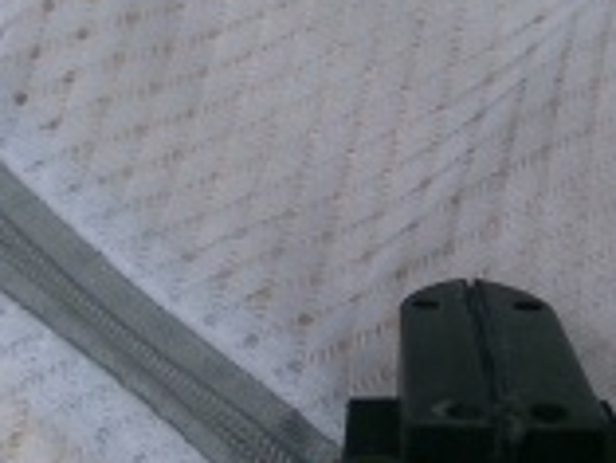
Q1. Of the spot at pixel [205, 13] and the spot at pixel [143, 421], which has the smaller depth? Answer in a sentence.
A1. In this photo, of the spot at pixel [205, 13] and the spot at pixel [143, 421], the one closer to the camera is the spot at pixel [143, 421].

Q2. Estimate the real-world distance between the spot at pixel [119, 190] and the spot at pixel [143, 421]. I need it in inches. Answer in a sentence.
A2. The spot at pixel [143, 421] lies at a distance from the spot at pixel [119, 190] of about 1.3 in.

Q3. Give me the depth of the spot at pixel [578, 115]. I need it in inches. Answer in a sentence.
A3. From the look of it, the spot at pixel [578, 115] is 4.9 in from the camera.

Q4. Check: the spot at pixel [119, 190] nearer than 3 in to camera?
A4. no

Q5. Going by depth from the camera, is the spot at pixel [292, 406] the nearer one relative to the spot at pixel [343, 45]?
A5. yes

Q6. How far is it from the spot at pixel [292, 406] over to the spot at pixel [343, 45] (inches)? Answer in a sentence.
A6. The estimated distance from the spot at pixel [343, 45] to the spot at pixel [292, 406] is 2.2 in.

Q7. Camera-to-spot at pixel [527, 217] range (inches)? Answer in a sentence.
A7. The camera sees the spot at pixel [527, 217] at a depth of 4.7 in.

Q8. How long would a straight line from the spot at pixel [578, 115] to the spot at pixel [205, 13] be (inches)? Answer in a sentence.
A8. The direct distance between the spot at pixel [578, 115] and the spot at pixel [205, 13] works out to 2.3 in.

